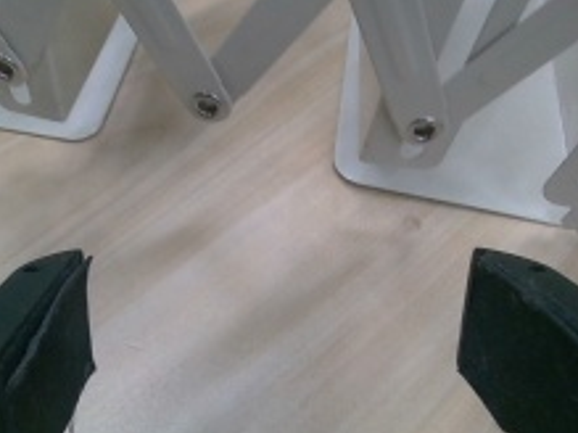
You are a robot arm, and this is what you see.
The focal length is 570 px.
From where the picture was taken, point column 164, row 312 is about 0.167 m away.
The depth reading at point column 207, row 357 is 0.162 m.
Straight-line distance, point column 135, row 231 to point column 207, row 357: 0.049 m.
